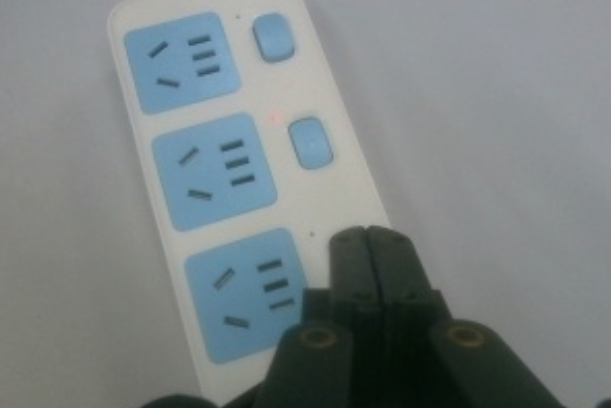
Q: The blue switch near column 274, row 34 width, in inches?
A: roughly 0.5 inches
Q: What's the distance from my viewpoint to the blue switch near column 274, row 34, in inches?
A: roughly 6.3 inches
